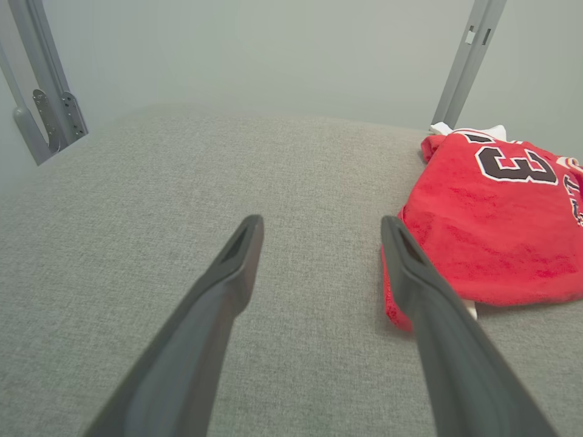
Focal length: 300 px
Give the depth of the surface at [5, 74] relative to the camera.
592mm
how far away is the surface at [74, 161] from the camera in this shot
310mm
whether the surface at [572, 99] is farther from the viewer than the surface at [223, 214]
(yes/no)
yes
Report the depth value at the surface at [8, 91].
606mm
